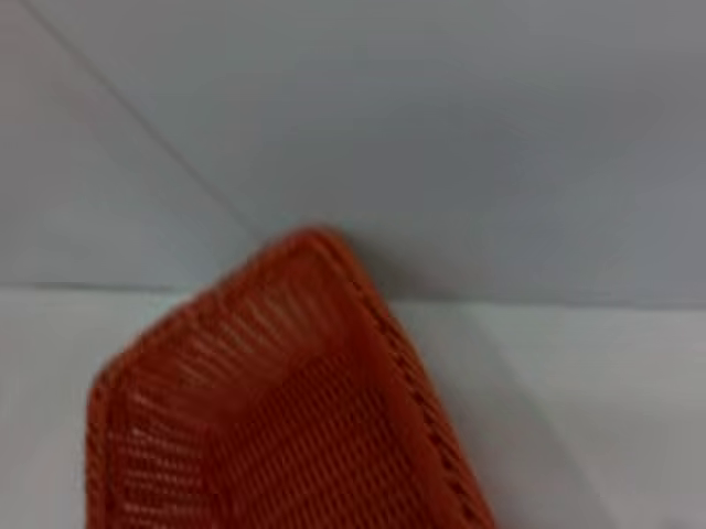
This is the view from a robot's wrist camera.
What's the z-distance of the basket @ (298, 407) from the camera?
Approx. 46.0 cm
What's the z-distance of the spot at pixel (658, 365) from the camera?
Approx. 36.3 cm
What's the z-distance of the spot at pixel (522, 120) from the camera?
Approx. 29.5 cm
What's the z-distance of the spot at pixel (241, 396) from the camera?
Approx. 48.4 cm
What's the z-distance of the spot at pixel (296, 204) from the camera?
Approx. 42.0 cm
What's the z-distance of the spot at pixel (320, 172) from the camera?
Approx. 38.1 cm
